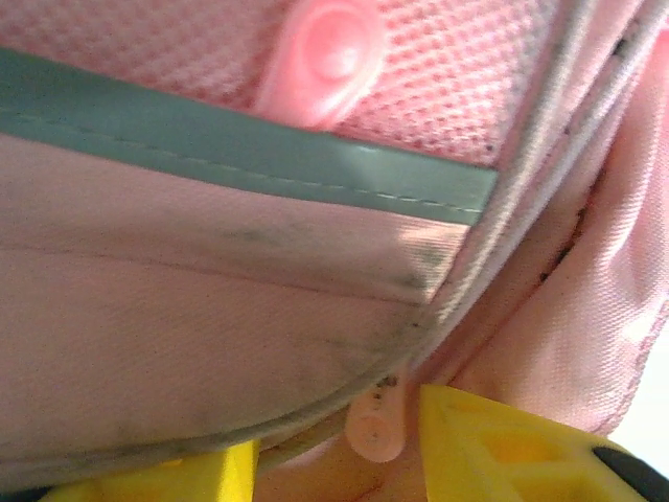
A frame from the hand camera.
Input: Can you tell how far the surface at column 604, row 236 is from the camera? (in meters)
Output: 0.088m.
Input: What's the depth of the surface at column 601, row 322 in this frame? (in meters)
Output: 0.091m.
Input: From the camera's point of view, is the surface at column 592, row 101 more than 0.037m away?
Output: Yep.
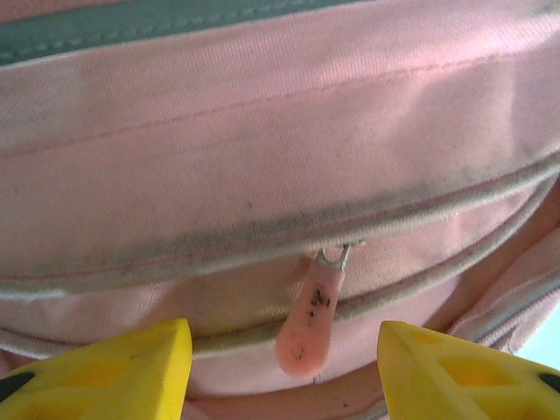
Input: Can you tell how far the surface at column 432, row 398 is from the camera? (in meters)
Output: 0.064m.
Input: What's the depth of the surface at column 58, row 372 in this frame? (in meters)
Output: 0.065m.
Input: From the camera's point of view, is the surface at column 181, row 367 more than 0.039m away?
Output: Yep.
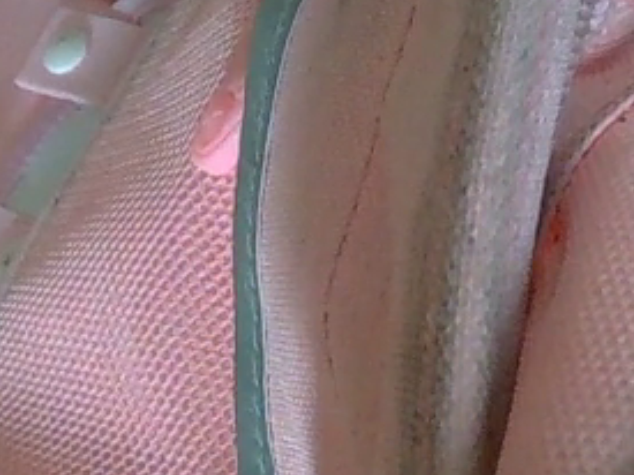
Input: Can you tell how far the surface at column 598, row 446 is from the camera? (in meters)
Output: 0.062m.
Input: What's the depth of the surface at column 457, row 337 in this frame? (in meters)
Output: 0.071m.
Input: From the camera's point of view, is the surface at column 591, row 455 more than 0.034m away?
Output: Yep.
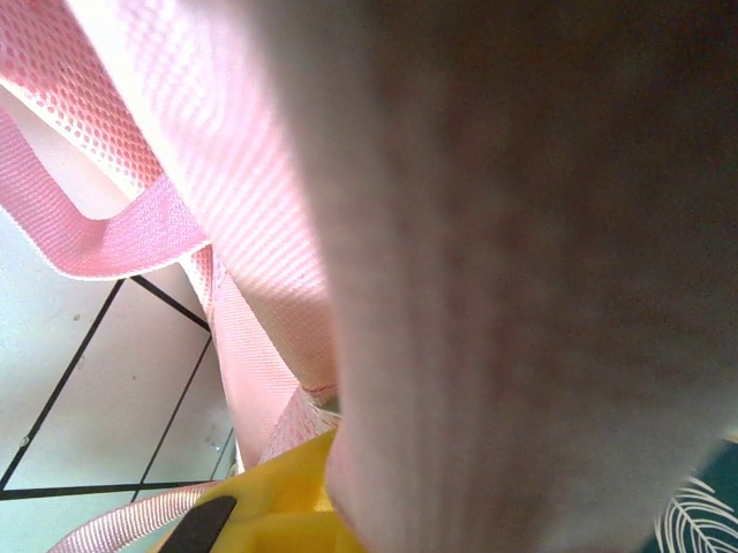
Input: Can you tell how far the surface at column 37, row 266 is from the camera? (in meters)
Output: 0.165m.
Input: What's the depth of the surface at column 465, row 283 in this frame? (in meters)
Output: 0.046m.
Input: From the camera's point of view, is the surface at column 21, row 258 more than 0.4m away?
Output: Nope.
